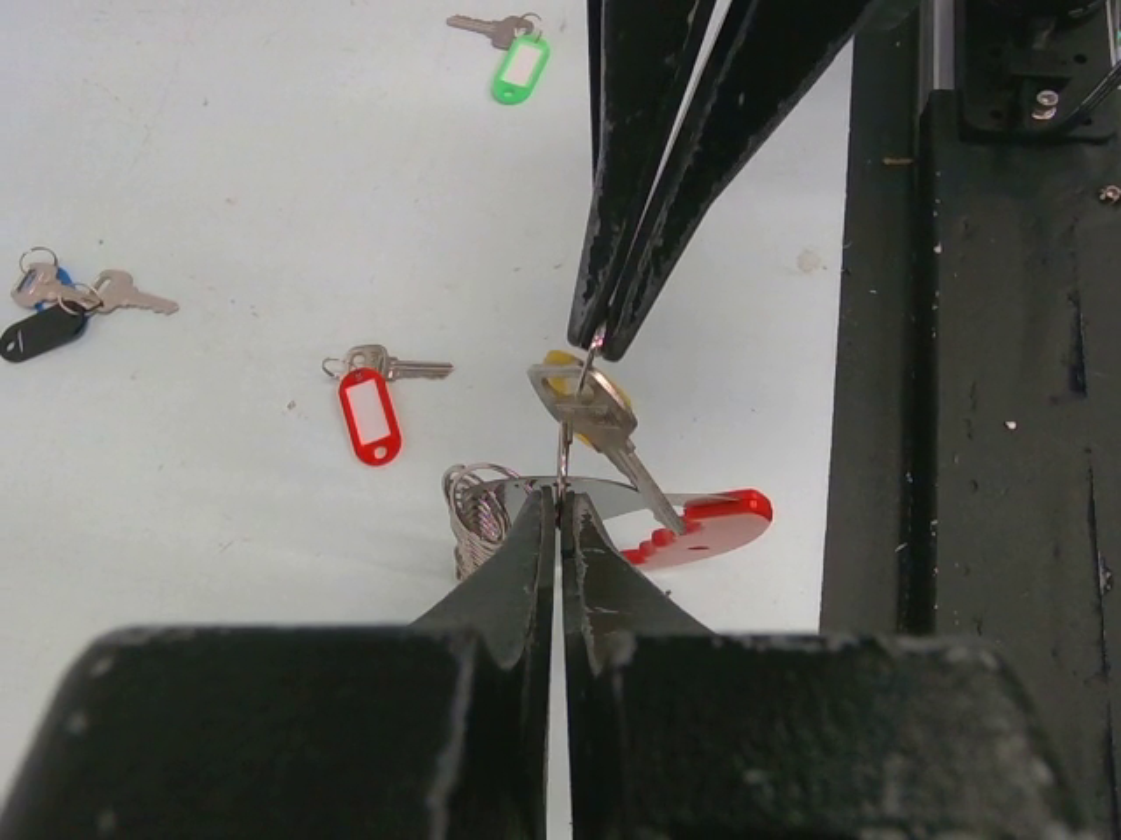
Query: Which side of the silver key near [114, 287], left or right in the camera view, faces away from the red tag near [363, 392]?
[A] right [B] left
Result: [B] left
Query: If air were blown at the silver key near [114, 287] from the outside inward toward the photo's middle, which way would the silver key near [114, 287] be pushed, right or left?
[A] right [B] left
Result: [A] right
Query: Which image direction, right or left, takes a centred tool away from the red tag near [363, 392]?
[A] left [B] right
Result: [B] right
